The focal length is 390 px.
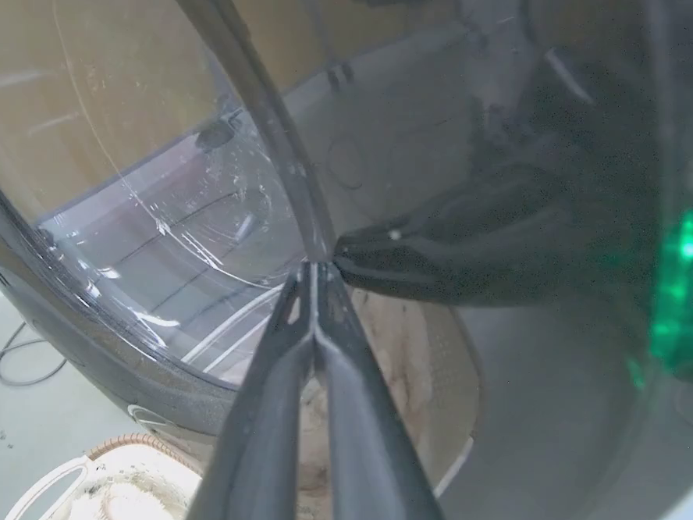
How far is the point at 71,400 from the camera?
63.5 centimetres

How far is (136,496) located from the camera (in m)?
0.41

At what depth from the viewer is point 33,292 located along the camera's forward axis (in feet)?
0.94

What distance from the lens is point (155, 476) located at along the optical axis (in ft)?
1.44

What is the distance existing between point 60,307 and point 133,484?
0.868 ft

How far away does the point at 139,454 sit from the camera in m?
0.43

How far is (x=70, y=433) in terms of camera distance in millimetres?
590

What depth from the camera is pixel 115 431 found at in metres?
0.59

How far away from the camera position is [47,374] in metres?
0.68

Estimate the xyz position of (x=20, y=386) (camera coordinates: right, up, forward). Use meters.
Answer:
(-0.625, -0.245, 0.659)

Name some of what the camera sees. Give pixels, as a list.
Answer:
- glossy door [122,169]

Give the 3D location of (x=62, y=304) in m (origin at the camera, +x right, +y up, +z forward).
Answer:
(-0.238, -0.037, 0.293)
